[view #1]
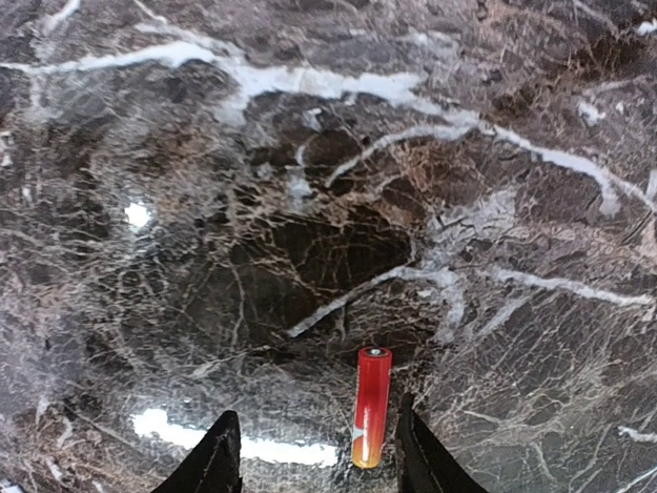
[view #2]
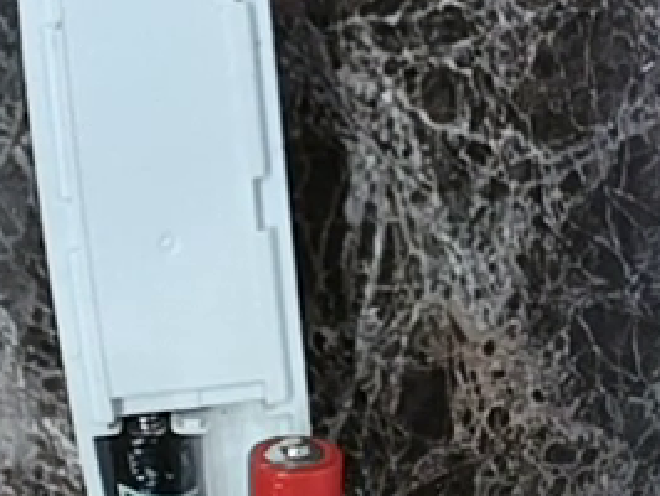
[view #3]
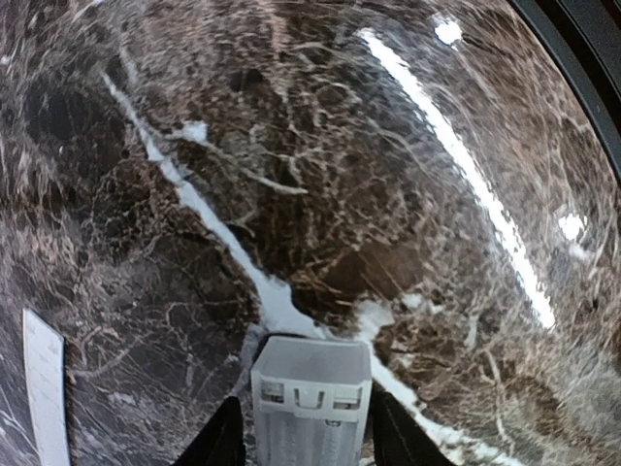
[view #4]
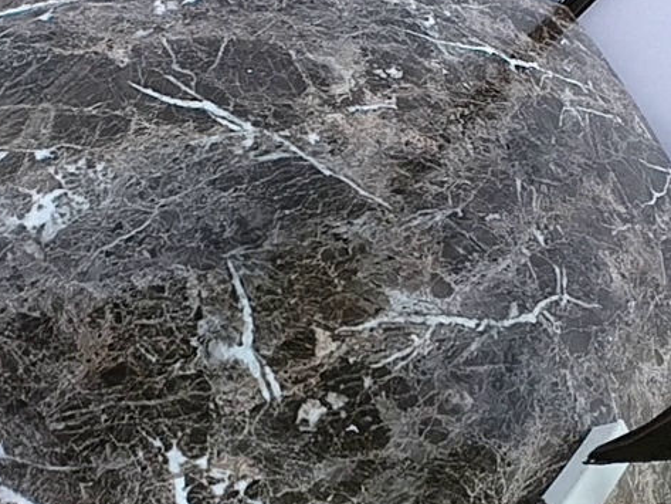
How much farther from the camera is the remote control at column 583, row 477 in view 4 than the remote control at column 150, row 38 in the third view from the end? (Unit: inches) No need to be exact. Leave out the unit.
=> 6
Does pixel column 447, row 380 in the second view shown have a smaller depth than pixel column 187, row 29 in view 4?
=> Yes
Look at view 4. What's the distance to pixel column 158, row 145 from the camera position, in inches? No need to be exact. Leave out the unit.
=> 10
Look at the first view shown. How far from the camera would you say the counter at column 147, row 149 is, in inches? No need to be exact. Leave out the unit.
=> 4
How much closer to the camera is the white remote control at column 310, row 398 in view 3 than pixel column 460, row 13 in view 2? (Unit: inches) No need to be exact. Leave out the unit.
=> 2
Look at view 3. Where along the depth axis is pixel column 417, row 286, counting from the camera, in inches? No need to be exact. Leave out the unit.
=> 3
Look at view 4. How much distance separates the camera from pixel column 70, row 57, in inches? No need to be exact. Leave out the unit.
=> 10
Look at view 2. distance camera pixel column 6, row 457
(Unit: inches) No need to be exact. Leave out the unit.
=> 5
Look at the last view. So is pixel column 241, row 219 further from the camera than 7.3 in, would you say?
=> Yes
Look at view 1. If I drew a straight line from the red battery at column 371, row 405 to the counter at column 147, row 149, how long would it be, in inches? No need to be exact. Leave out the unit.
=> 4
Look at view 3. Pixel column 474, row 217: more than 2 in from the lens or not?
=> Yes
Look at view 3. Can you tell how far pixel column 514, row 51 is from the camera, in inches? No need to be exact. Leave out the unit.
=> 3
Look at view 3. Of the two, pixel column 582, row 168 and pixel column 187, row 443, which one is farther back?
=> pixel column 187, row 443
